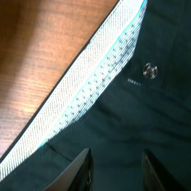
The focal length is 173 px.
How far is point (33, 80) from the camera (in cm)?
16.3
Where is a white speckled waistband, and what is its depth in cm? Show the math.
Position in the image: (92, 90)
Opposite edges: (54, 88), (85, 112)
Size in pixels = √((85 − 54)² + (112 − 88)²) = 39 px
True size ≈ 3.9 cm
Distance = focal length × true size ÷ size in pixels = 173 × 3.9 ÷ 39 = 17.3 cm
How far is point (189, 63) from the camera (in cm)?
18.8
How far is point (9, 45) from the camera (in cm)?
15.4
